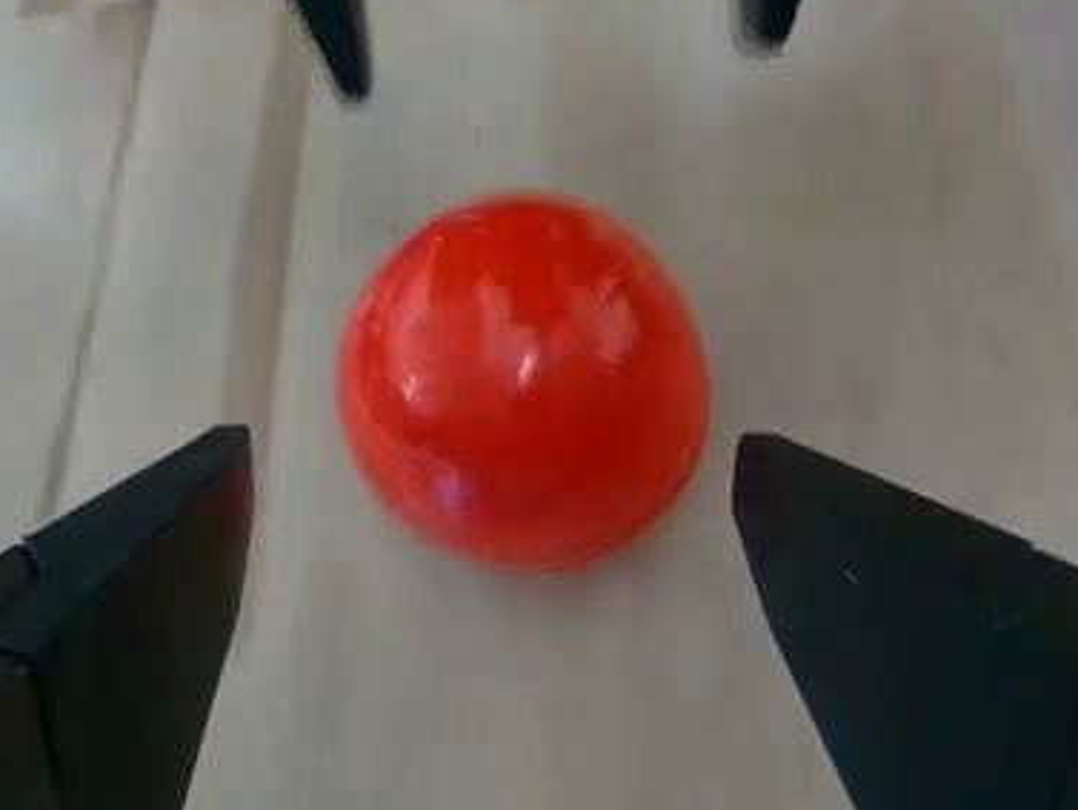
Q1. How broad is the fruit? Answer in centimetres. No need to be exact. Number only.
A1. 5

